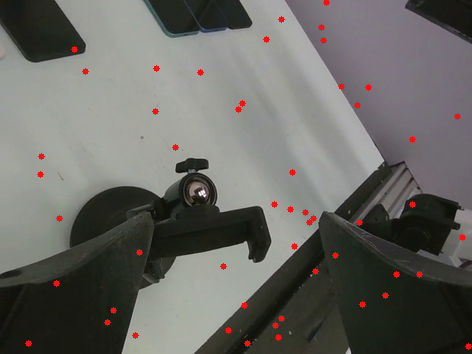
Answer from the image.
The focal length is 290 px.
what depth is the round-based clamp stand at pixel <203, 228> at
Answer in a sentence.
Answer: In this image, the depth of the round-based clamp stand at pixel <203, 228> is roughly 16.0 cm.
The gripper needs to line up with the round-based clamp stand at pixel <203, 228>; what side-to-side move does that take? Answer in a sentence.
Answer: Measured sideways from the fingers, the position of the round-based clamp stand at pixel <203, 228> is 1.8 cm left.
